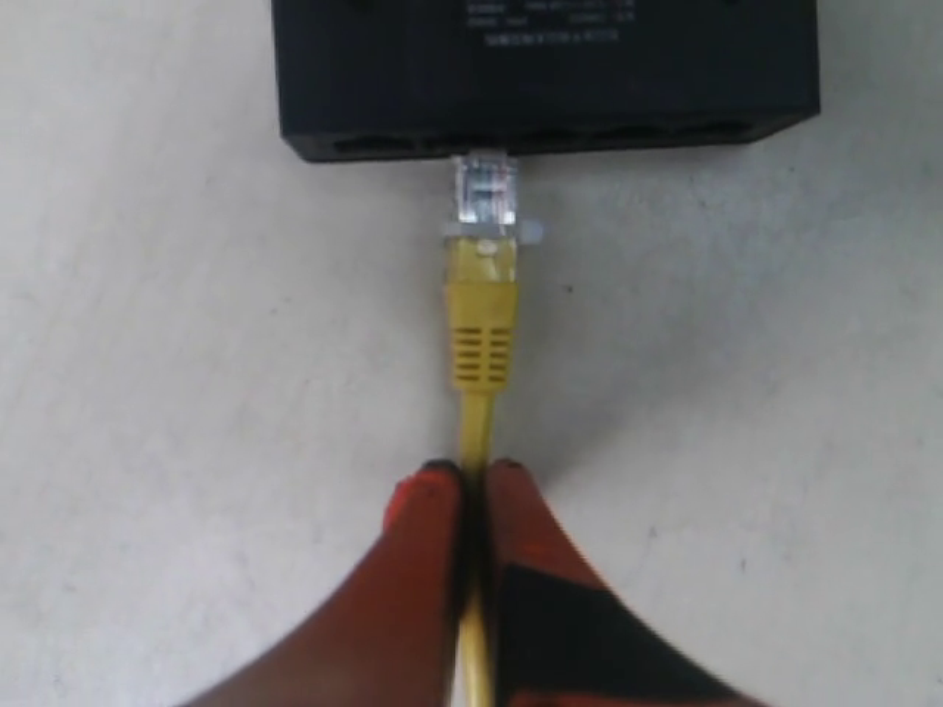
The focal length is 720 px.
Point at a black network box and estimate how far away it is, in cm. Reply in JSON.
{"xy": [385, 80], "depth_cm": 10.7}
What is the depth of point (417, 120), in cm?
10.7
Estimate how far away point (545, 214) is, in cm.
13.2
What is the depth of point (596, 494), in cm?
13.5
